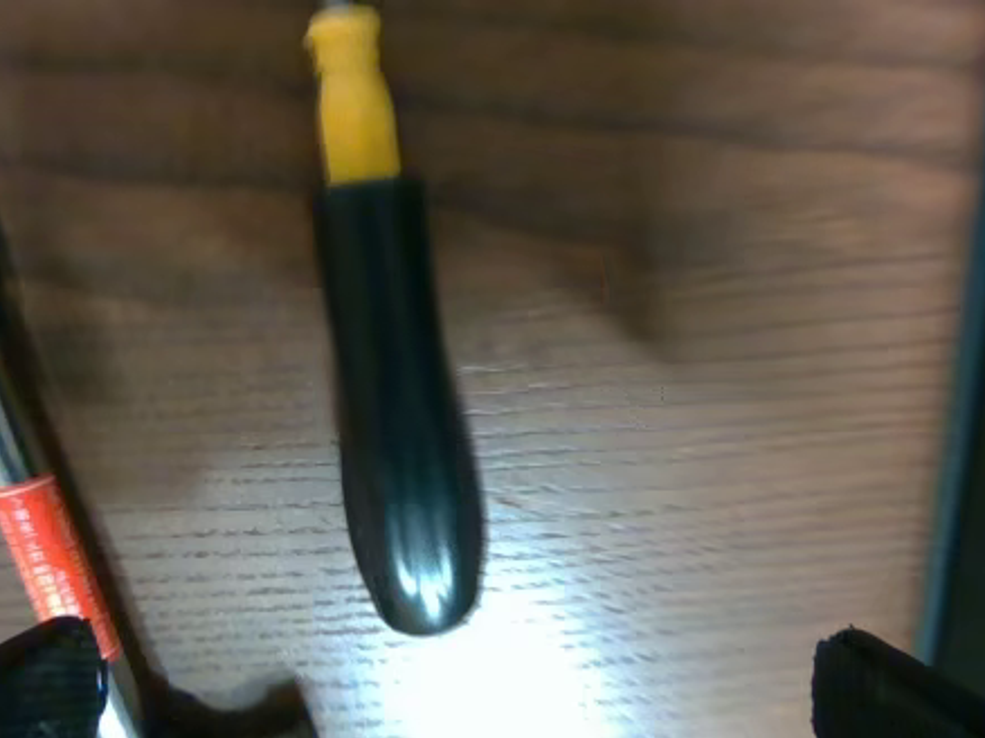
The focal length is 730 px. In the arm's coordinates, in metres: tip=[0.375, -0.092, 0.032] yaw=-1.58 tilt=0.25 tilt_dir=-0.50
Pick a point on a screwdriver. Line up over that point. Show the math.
Screwdriver: at (408, 464)
Where the gripper would land: (437, 574)
Offset right in the picture ≈ -0.004 m
Offset up in the picture ≈ 0.019 m
Picture right, in the arm's axes = (cos(yaw), sin(yaw)) = (cos(-1.58), sin(-1.58)) = (-0.009, -1.000)
Picture up, in the arm's axes = (-sin(yaw), cos(yaw)) = (1.000, -0.009)
Move = offset right × picture right + offset up × picture up = -0.004 × (-0.009, -1.000) + 0.019 × (1.000, -0.009) = (0.019, 0.004) m
Target = tip + move = (0.375, -0.092) + (0.019, 0.004) = (0.394, -0.088) m
Distance to move = √(0.019² + 0.004²) = 0.019 m
Lined up before moving (within 0.02 m)? 0.019 < 0.02, so yes
